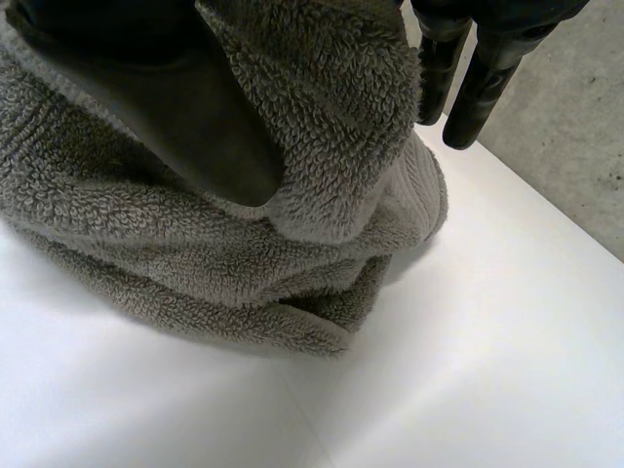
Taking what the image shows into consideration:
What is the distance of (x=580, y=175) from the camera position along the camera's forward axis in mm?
535

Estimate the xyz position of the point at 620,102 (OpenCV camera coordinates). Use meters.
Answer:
(0.403, -0.165, 0.492)

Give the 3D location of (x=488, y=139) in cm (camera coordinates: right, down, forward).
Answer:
(29.3, -14.8, 62.1)

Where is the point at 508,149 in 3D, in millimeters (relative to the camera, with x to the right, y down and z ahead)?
(315, -128, 601)

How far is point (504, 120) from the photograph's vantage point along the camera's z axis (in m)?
0.599

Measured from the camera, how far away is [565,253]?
18.07 inches

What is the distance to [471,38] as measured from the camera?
0.615 metres

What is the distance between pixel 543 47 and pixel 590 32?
0.055 metres

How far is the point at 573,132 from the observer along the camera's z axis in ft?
1.751

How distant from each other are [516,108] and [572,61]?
8.8 cm

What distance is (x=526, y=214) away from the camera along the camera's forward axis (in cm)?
48.9

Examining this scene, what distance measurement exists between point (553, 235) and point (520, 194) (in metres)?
0.077

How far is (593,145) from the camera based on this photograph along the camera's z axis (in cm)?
51.9

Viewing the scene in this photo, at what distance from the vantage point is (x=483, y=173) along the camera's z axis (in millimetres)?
528

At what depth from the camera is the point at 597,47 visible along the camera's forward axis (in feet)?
1.644
